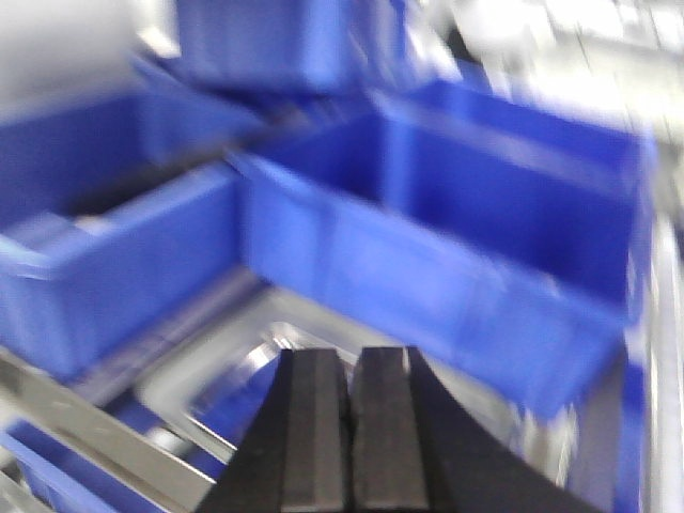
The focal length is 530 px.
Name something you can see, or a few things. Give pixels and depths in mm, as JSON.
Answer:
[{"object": "silver tray", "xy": [214, 369], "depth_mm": 642}]

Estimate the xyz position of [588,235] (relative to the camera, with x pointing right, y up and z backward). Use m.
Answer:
(0.375, 0.006, -0.810)

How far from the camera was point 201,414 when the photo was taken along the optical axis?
58.4 centimetres

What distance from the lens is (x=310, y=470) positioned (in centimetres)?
8.2

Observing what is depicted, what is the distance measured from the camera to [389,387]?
103 mm

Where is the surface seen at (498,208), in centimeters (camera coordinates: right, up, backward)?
(25.9, 5.1, -87.7)

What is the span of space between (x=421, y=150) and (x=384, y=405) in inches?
33.35

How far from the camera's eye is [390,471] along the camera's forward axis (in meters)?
0.082

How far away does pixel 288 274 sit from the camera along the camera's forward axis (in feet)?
2.379

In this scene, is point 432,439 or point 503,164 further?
point 503,164

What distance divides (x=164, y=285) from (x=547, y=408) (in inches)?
18.39

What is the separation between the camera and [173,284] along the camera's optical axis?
0.646 metres

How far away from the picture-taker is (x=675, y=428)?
0.568m

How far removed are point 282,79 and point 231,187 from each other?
0.320m

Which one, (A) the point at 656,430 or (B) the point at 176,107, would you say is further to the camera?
(B) the point at 176,107

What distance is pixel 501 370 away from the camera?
61.1 centimetres

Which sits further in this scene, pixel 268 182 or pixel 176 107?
pixel 176 107

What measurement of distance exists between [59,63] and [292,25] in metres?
0.426
